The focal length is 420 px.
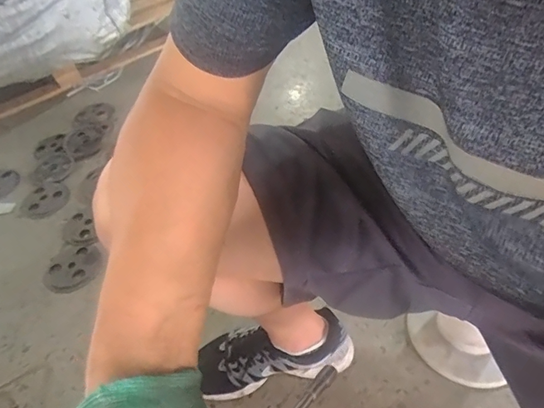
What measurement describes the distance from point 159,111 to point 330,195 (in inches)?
7.44

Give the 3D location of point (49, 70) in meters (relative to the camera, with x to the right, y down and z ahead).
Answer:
(-0.721, -0.432, 1.345)

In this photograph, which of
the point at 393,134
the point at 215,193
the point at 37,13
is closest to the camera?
the point at 393,134

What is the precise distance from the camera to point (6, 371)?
0.778 m

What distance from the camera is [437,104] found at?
0.251m

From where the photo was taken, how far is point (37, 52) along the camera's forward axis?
1248 millimetres

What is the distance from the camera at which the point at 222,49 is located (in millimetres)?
292

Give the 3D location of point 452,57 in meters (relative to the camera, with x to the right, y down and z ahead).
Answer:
(0.092, -0.075, 0.212)

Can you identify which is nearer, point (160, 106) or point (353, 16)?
point (353, 16)

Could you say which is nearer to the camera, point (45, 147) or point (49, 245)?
point (49, 245)

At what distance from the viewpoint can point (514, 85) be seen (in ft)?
0.698

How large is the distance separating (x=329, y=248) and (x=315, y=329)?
0.830 feet

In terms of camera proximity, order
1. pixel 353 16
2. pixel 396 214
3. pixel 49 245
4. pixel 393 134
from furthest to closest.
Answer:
pixel 49 245 > pixel 396 214 > pixel 393 134 > pixel 353 16

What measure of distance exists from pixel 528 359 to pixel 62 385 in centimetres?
74.9

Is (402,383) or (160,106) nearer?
(160,106)

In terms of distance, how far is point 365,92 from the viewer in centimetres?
25.5

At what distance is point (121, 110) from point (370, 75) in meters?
1.340

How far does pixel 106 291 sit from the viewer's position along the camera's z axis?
0.860ft

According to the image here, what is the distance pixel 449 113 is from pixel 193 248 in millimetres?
180

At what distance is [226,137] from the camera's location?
339 millimetres

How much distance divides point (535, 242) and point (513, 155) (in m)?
0.058

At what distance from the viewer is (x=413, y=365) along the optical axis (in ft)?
2.346

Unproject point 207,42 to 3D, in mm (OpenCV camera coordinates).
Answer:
(-46, -114, 291)
